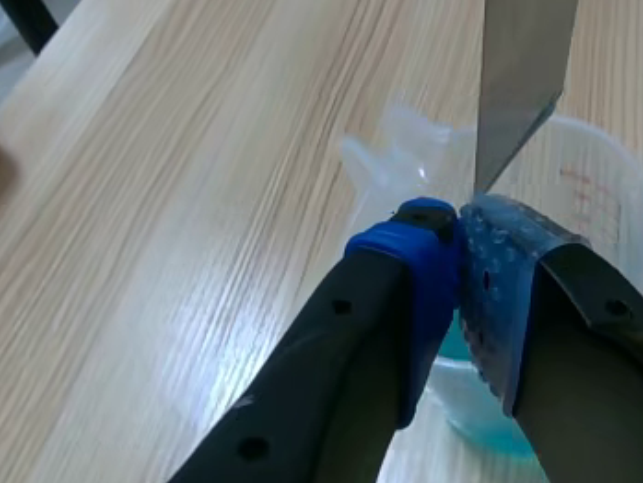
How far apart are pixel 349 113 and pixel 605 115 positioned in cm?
13.2

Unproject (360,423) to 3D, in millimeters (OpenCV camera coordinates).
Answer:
(4, 20, 80)

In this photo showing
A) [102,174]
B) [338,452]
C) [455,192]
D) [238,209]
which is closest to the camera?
[338,452]

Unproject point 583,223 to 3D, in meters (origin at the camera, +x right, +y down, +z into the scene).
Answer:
(0.090, -0.006, 0.243)

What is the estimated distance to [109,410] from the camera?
315mm

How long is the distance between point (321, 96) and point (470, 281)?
11.94 inches

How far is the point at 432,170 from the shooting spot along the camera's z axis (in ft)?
0.805

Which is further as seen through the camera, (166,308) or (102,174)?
(102,174)

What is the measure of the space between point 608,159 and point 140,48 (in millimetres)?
339

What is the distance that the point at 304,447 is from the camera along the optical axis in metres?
0.064

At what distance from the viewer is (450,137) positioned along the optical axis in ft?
0.791

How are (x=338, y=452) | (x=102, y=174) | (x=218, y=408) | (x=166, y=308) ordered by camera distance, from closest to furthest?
(x=338, y=452), (x=218, y=408), (x=166, y=308), (x=102, y=174)

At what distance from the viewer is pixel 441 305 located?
0.108 m

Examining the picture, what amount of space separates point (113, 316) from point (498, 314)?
272 mm

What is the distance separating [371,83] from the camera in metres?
0.395

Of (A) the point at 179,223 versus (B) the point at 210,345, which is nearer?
(B) the point at 210,345

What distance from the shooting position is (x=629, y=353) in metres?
0.072

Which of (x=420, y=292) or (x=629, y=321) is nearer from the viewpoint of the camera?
(x=629, y=321)

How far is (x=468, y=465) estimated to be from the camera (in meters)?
0.259

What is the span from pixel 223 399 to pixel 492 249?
0.220 m

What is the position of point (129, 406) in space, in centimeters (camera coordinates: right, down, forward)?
(-7.8, 6.8, 31.3)

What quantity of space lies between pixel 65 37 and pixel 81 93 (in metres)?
0.069

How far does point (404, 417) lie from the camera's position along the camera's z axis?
0.334 ft
